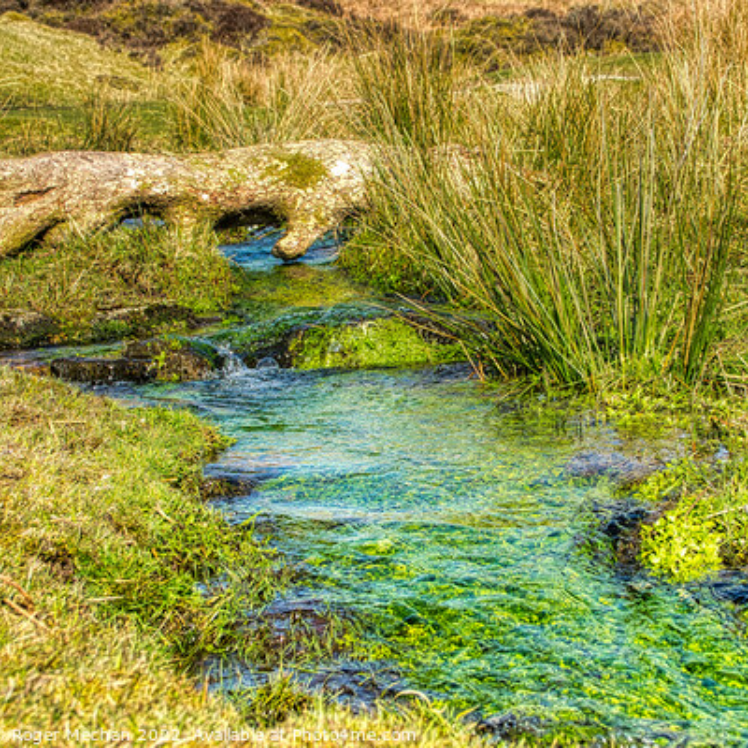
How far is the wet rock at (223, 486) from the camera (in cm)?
418.8
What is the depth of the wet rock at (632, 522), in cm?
357.8
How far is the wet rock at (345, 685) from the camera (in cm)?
256.1
